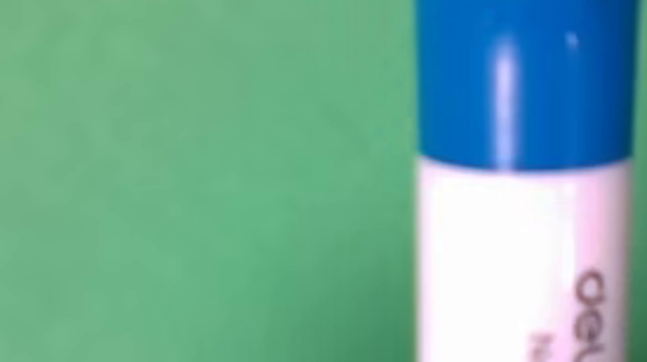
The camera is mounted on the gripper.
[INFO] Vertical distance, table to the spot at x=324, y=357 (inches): 0.0
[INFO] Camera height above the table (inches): 6.7
